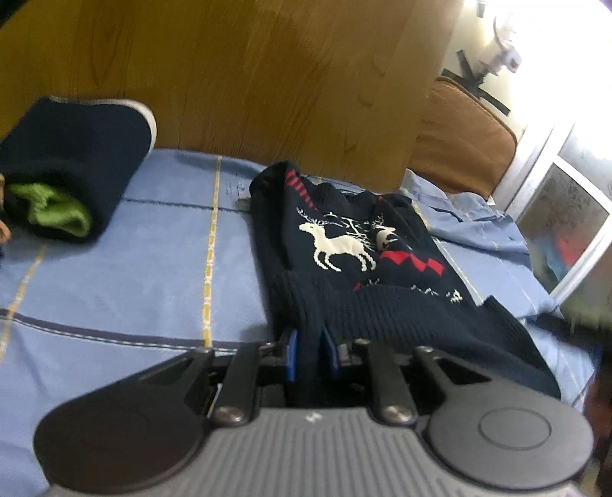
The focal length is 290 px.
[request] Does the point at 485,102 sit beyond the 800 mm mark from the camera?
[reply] no
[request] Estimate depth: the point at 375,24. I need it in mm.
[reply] About 275 mm from the camera.
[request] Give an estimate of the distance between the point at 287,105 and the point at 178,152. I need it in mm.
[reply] It comes to 148 mm.
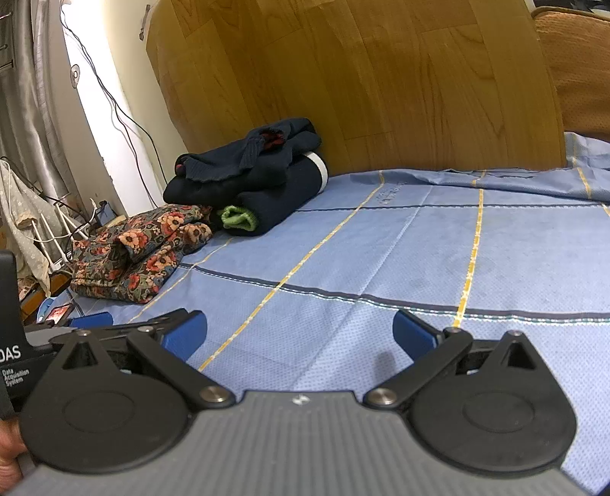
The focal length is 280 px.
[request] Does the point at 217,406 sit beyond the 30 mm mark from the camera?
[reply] yes
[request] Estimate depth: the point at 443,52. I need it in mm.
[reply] About 276 mm from the camera.
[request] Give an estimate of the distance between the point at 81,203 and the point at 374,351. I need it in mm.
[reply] It comes to 1148 mm.
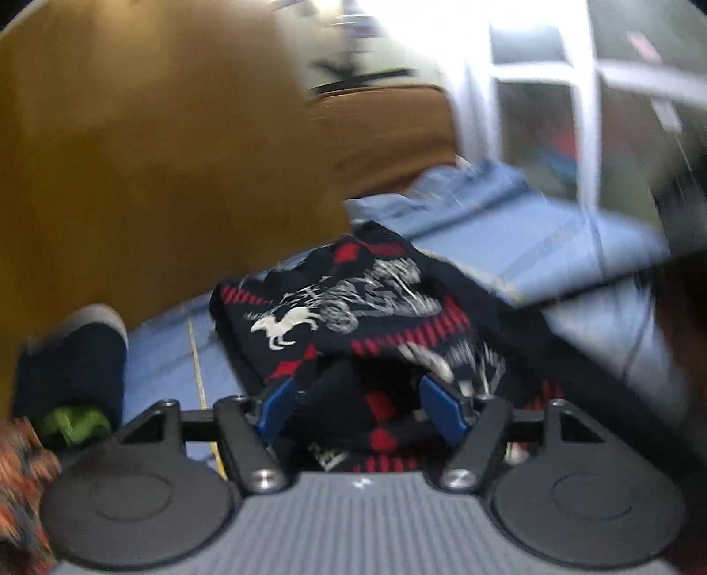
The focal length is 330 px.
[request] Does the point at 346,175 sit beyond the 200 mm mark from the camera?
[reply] yes
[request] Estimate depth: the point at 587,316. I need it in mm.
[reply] About 229 mm from the camera.
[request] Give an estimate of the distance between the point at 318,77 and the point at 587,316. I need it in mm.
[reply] It comes to 495 mm.
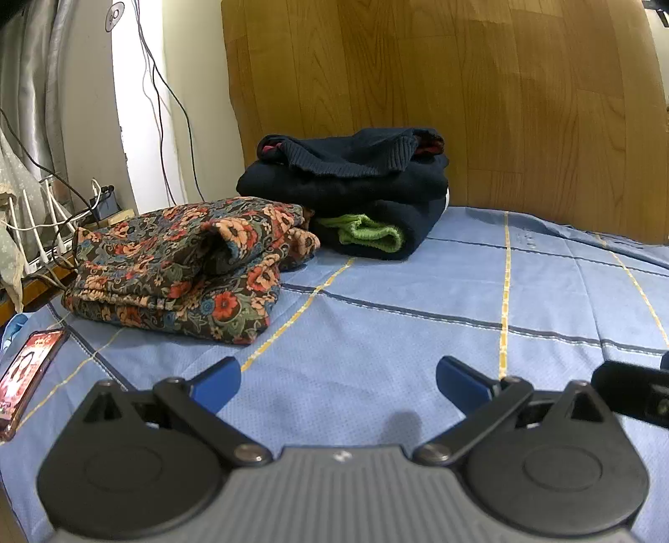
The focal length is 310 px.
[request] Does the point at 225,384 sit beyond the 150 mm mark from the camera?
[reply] no
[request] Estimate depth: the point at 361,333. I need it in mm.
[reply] About 200 mm from the camera.
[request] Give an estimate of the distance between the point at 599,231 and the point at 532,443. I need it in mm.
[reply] It comes to 462 mm.
